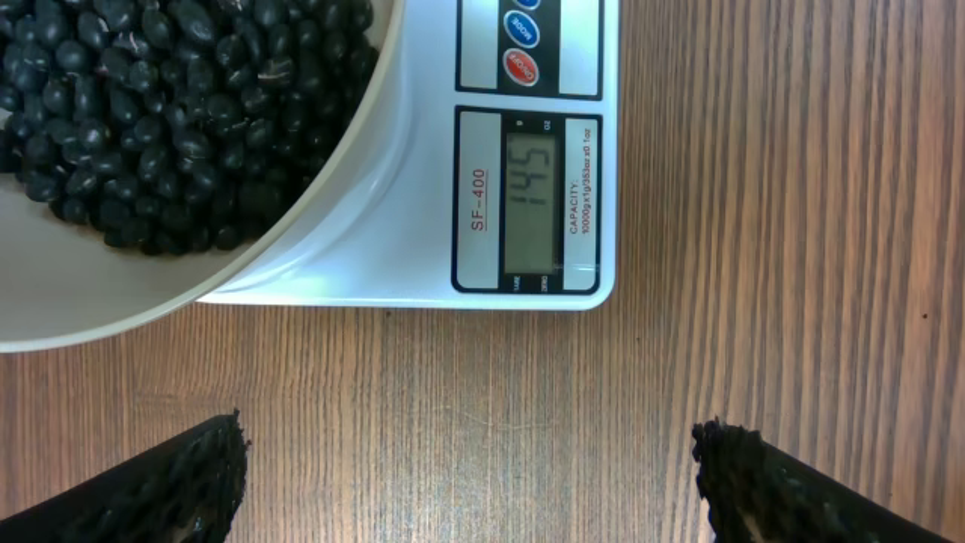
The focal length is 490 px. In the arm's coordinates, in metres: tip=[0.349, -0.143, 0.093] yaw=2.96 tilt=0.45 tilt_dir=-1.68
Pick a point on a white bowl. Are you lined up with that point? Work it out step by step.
White bowl: pixel (85, 291)
Going straight down, the gripper lands at: (490, 354)
Offset right in the image ≈ -0.110 m
Offset up in the image ≈ 0.028 m
Image right, in the arm's axes = (cos(yaw), sin(yaw)) = (cos(2.96), sin(2.96)) = (-0.984, 0.181)
Image up, in the arm's axes = (-sin(yaw), cos(yaw)) = (-0.181, -0.984)
Move = offset right × image right + offset up × image up = -0.110 × (-0.984, 0.181) + 0.028 × (-0.181, -0.984) = (0.103, -0.047) m
New position = tip + move = (0.349, -0.143) + (0.103, -0.047) = (0.452, -0.190) m
Distance to move = √(0.103² + (-0.047)²) = 0.113 m
Lined up (within 0.02 m)? 0.113 ≥ 0.02, so no
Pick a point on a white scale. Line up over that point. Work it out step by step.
White scale: pixel (471, 227)
Going straight down, the gripper lands at: (490, 354)
Offset right in the image ≈ -0.007 m
Offset up in the image ≈ 0.051 m
Image right, in the arm's axes = (cos(yaw), sin(yaw)) = (cos(2.96), sin(2.96)) = (-0.984, 0.181)
Image up, in the arm's axes = (-sin(yaw), cos(yaw)) = (-0.181, -0.984)
Move = offset right × image right + offset up × image up = -0.007 × (-0.984, 0.181) + 0.051 × (-0.181, -0.984) = (-0.002, -0.051) m
New position = tip + move = (0.349, -0.143) + (-0.002, -0.051) = (0.347, -0.194) m
Distance to move = √((-0.002)² + (-0.051)²) = 0.051 m
Lined up to begin with (within 0.02 m)? 0.051 ≥ 0.02, so no
